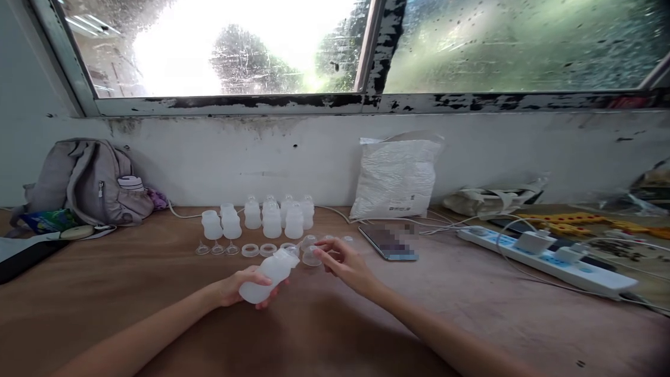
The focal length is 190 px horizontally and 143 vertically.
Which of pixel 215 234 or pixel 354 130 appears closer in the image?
pixel 215 234

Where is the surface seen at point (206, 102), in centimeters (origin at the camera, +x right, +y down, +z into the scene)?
(-39.2, -36.8, 52.3)

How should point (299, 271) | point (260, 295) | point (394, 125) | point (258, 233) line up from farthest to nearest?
1. point (394, 125)
2. point (258, 233)
3. point (299, 271)
4. point (260, 295)

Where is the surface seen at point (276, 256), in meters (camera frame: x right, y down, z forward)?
(-0.087, 0.143, 0.282)

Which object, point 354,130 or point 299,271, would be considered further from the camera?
point 354,130

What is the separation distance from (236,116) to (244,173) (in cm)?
23.7

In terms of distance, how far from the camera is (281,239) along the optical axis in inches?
19.40

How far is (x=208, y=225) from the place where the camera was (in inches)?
16.44

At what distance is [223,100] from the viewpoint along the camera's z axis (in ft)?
1.762

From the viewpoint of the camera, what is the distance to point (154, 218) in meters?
0.498

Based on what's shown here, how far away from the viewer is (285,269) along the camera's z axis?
284 mm

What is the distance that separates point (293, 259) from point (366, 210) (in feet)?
1.355

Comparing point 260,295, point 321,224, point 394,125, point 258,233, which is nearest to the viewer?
point 260,295

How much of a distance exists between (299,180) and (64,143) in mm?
772

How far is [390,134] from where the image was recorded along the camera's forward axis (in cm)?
71.2

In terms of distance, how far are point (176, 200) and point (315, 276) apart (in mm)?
625

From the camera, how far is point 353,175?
72.9cm

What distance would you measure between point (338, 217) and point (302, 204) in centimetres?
20.1

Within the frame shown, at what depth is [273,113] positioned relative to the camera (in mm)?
612

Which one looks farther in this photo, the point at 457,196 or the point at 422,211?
the point at 457,196

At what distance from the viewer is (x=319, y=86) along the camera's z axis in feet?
16.915

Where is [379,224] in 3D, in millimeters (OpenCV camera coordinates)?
(130, 152, 679)

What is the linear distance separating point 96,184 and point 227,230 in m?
0.457
